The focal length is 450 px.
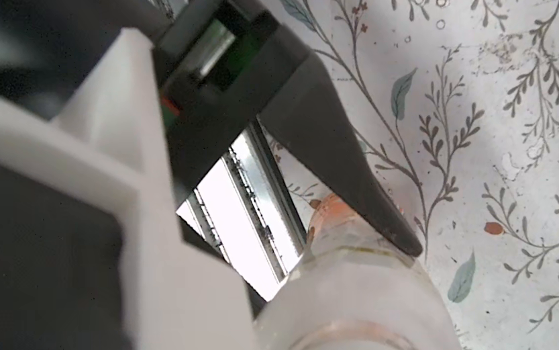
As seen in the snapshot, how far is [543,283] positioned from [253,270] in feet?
0.565

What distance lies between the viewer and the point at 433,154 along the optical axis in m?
0.251

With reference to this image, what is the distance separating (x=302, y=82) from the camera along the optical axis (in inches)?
4.59

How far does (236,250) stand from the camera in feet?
0.912

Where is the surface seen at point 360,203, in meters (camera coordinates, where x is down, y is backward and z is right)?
(0.008, -0.136, 0.026)

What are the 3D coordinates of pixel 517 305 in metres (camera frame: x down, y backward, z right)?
(0.072, -0.244, 0.141)

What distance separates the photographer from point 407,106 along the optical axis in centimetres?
25.3

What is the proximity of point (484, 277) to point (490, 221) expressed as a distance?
3.1 cm

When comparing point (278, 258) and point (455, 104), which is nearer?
point (455, 104)

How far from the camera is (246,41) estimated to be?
11.4 cm

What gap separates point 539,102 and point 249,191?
175 mm

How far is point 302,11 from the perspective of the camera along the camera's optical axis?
0.863 feet

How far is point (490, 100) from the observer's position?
0.796 ft

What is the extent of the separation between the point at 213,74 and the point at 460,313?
0.209 m

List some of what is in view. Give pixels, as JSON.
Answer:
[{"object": "orange-labelled bottle", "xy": [360, 310]}]

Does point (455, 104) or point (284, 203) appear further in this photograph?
point (284, 203)

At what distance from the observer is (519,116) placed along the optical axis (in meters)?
0.239
